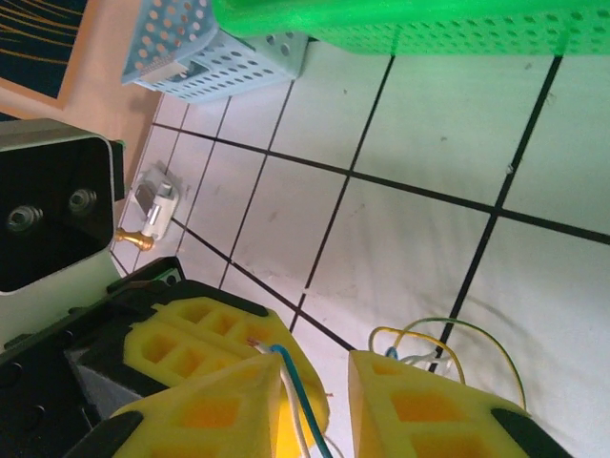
Quick one: lateral offset from the jaws to the bright green perforated plastic basket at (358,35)?
A. 27 mm right
B. 27 mm left
-> A
How far is the bright green perforated plastic basket in front of your fingers, counting only the direction they point?
A. 264 mm
B. 65 mm
C. 104 mm
D. 166 mm
-> D
In the wrist cam, what up/down offset separates the end effector's pointing axis from the bright green perforated plastic basket?
A. 78 mm down
B. 78 mm up
-> B
